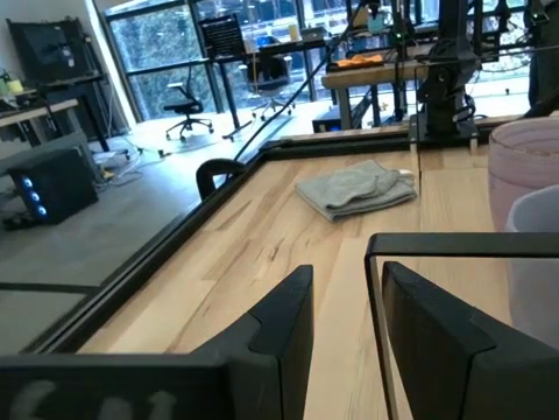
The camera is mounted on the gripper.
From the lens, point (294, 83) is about two hundred two inches away.
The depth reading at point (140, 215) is one hundred thirty-four inches.
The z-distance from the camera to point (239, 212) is twenty-four inches.
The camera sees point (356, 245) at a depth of eighteen inches.
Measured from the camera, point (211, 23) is one hundred eighty-three inches away.
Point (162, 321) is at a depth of sixteen inches.
